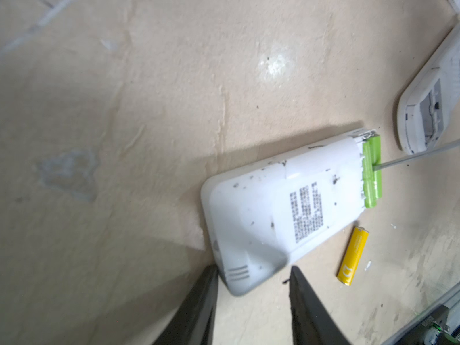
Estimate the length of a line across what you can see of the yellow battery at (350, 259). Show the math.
True size ≈ 4.4 cm
Edges: (342, 282), (362, 227)
Size in pixels = √((362 − 342)² + (282 − 227)²) = 59 px
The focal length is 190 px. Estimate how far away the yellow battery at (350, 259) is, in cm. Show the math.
Depth = focal length × true size / size in pixels = 190 × 4.4 / 59 = 14.2 cm
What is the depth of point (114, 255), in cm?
7.4
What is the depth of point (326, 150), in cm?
10.6
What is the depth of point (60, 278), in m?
0.07
